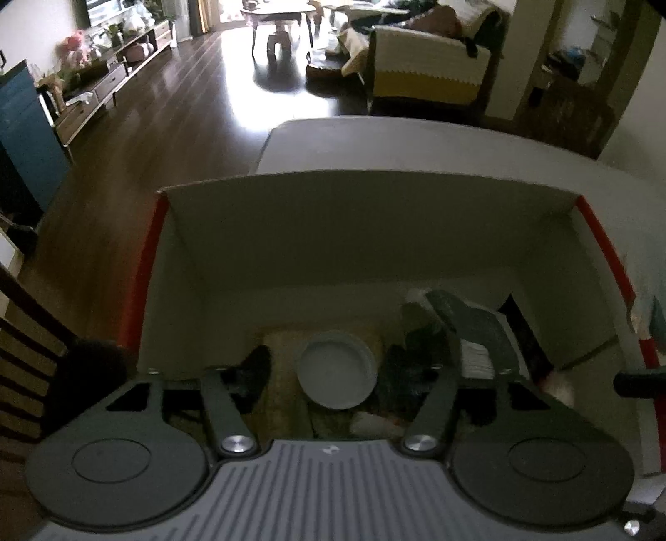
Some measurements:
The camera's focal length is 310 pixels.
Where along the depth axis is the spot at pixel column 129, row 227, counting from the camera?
Maybe 1238 millimeters.
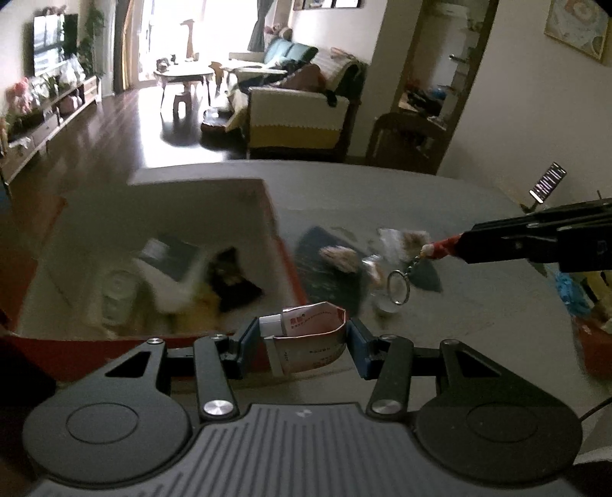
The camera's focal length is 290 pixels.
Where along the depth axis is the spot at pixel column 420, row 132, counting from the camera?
Maybe 1190 millimeters.
